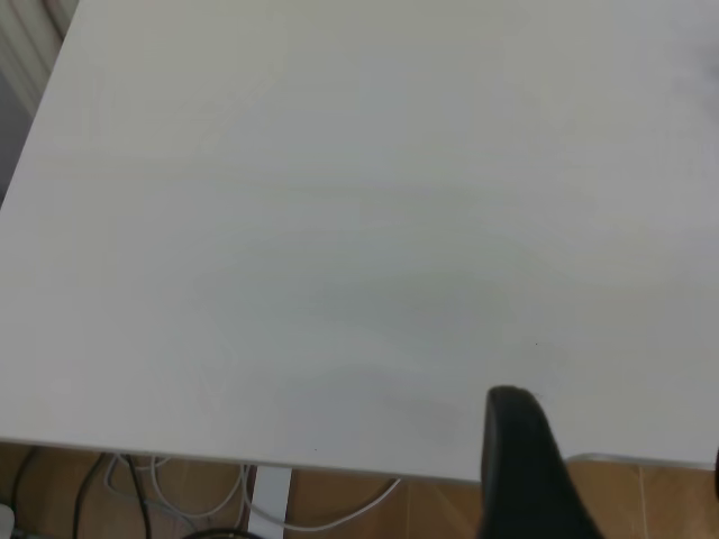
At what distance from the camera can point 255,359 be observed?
1.536 ft

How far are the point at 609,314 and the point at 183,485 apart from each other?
99.8cm

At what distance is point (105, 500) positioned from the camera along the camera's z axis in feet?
4.129

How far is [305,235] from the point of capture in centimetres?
51.3

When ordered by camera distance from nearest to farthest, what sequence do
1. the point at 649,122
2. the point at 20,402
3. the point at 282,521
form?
the point at 20,402 < the point at 649,122 < the point at 282,521

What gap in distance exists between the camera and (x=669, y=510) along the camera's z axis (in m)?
1.267

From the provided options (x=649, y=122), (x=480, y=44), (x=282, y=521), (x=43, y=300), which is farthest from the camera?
(x=282, y=521)

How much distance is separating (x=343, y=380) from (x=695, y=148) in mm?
333

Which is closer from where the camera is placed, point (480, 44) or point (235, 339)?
point (235, 339)

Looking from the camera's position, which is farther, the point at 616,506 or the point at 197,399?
the point at 616,506

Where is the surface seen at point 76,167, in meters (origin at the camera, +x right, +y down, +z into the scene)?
(-0.227, -0.086, 0.543)

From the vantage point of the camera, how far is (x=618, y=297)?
1.602 ft

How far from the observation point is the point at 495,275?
49.7 cm

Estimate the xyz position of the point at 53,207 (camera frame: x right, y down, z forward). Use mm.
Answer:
(-238, -54, 526)

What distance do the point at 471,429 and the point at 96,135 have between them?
0.373 metres

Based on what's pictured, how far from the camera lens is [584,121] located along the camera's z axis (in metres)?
0.559

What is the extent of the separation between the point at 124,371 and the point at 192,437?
0.068m

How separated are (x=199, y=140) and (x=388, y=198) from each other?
0.160 metres

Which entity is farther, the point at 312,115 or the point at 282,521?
the point at 282,521

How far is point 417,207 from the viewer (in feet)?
1.719

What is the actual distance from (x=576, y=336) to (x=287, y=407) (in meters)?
0.203

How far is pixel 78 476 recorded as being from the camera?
127.8 cm

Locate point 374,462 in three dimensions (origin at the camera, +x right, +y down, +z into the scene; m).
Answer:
(0.005, 0.117, 0.437)
